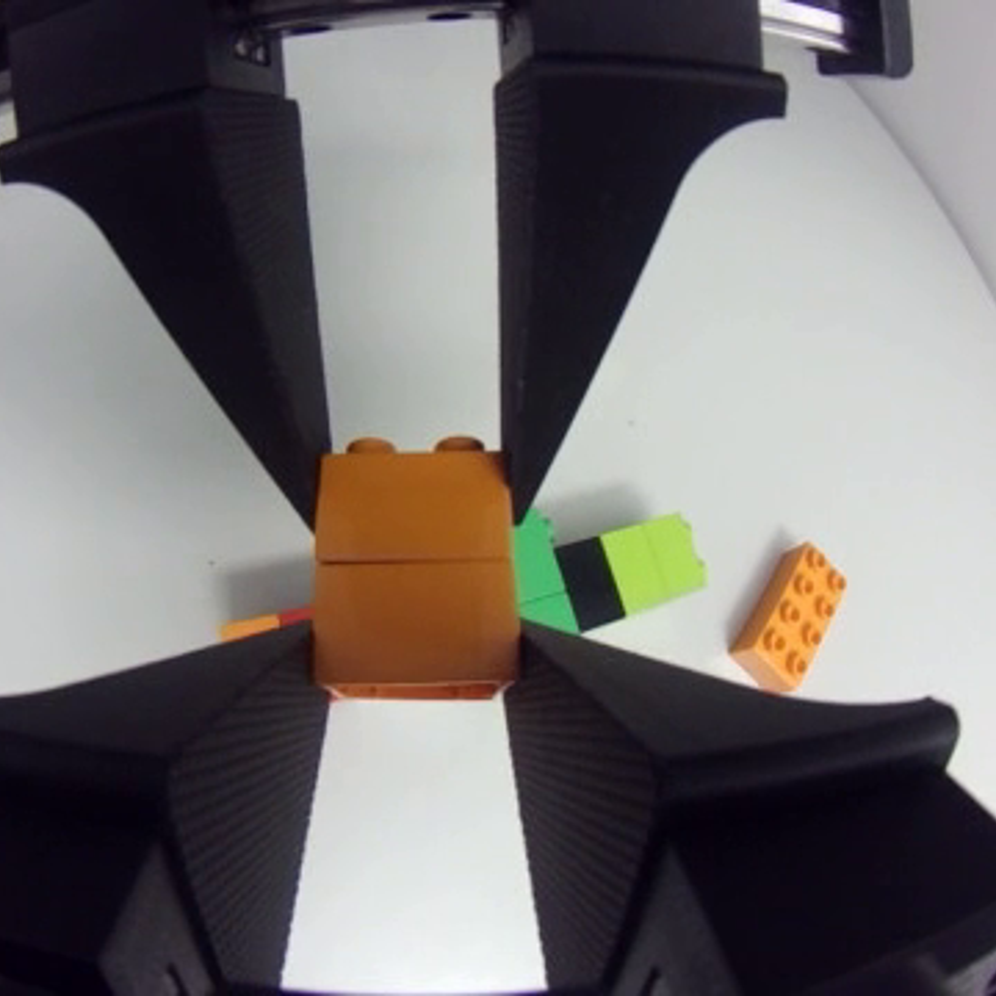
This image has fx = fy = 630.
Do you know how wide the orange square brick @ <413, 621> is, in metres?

It's about 0.021 m across.

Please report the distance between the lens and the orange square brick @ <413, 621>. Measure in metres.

It's about 0.100 m away.

